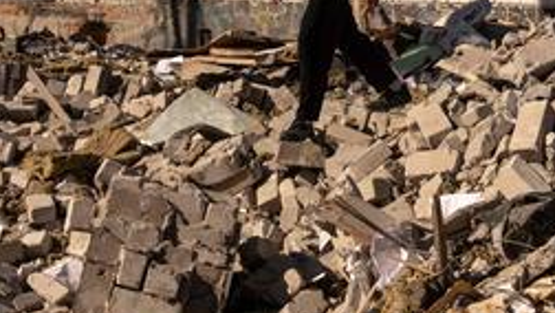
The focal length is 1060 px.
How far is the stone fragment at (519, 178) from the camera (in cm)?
475.0
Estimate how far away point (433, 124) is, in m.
5.543
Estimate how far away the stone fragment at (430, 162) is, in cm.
515.2
